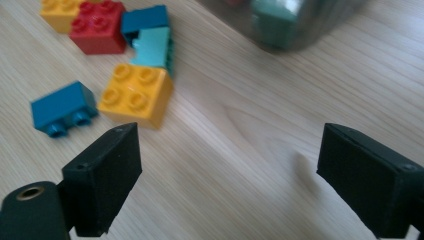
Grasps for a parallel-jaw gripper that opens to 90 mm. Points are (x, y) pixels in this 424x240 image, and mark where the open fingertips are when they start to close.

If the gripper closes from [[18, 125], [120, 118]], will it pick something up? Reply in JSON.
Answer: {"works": false, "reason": "blocked"}

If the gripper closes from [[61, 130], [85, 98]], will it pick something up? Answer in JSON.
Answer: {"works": false, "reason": "too_narrow"}

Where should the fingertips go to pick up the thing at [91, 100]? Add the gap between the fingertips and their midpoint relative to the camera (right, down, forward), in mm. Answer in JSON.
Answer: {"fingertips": [[49, 149], [96, 82]], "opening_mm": 50, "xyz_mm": [-87, -4, 136]}

